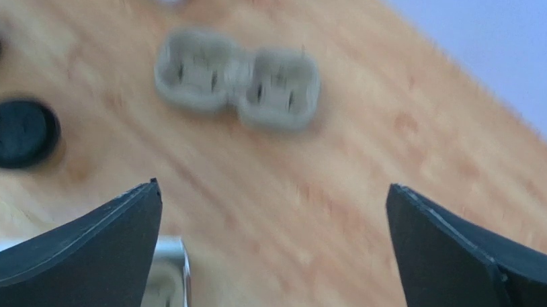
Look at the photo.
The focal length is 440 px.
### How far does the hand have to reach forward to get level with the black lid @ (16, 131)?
About 9 inches, forward only.

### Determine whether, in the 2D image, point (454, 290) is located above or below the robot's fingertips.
Point (454, 290) appears below the robot's fingertips in the 2D image.

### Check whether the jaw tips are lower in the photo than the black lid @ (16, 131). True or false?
True.

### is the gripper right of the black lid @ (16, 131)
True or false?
True

